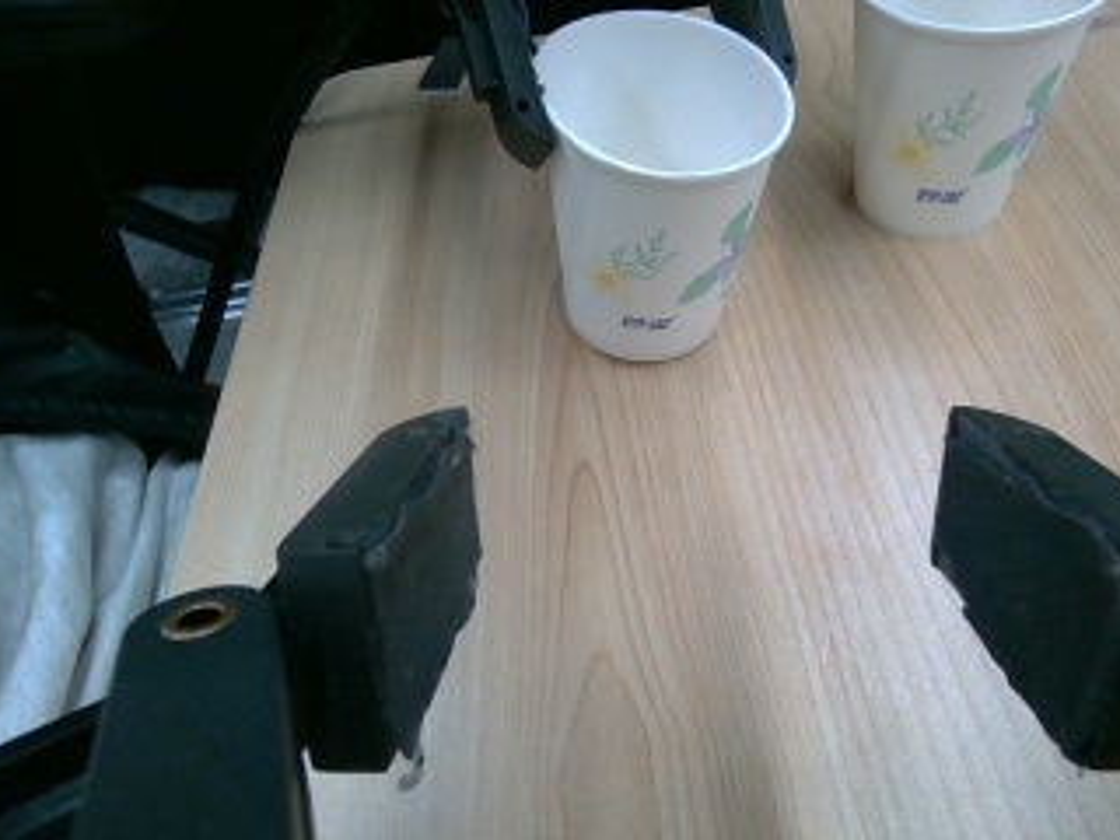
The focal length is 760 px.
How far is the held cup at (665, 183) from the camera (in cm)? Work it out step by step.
True span ≈ 5.7 cm
Edges: (555, 196), (767, 171)
Apparent span = √((767 - 555)² + (196 - 171)²) = 213 px
Distance from the camera = focal length × true span / apparent span = 760 × 5.7 / 213 = 20.3 cm
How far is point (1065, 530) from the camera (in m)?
0.071
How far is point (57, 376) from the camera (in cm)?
25.0
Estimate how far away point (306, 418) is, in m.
0.251
